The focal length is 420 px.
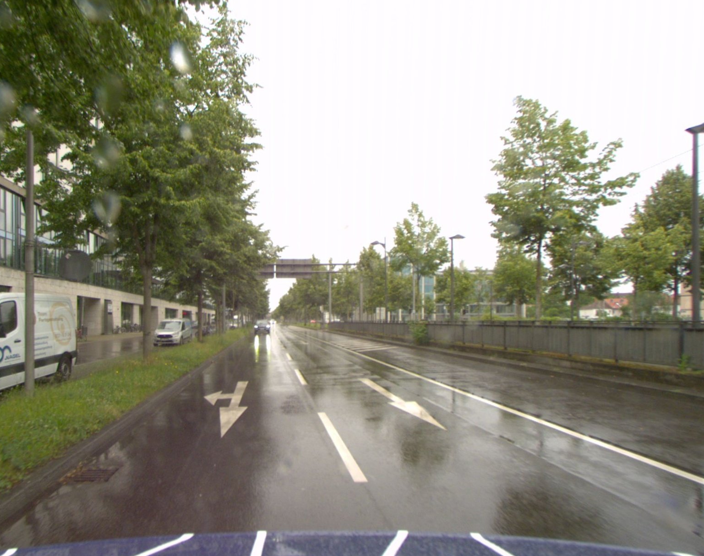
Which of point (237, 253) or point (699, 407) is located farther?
point (237, 253)

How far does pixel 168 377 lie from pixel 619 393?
9666mm

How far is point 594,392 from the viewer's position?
9.59 metres

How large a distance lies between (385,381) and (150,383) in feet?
18.6

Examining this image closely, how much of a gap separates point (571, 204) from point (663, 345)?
16.4ft

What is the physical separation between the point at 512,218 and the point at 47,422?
1232 centimetres

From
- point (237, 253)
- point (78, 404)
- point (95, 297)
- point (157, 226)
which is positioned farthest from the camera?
point (95, 297)

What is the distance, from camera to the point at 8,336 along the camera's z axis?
7.37 m

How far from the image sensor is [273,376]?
11.4 metres

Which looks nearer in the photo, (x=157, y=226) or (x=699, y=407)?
(x=699, y=407)

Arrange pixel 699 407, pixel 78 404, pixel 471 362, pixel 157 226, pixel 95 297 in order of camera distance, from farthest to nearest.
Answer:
pixel 95 297 > pixel 471 362 > pixel 157 226 > pixel 699 407 > pixel 78 404

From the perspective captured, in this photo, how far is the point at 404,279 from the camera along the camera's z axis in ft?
209

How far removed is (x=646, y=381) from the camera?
9.46 m

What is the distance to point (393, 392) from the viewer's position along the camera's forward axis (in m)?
9.02

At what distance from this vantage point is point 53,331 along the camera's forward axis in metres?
8.93

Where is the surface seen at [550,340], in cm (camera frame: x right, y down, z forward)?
(512, 176, 1248)

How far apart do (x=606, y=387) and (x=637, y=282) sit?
1921 centimetres

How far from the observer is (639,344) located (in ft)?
32.4

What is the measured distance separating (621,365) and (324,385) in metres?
6.60

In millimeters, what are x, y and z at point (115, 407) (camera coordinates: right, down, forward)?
(-4019, 2188, 6258)

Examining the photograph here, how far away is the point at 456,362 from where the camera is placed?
15633mm

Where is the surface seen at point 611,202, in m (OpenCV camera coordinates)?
(6.84, -1.97, 13.57)

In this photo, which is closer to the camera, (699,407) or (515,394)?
(699,407)
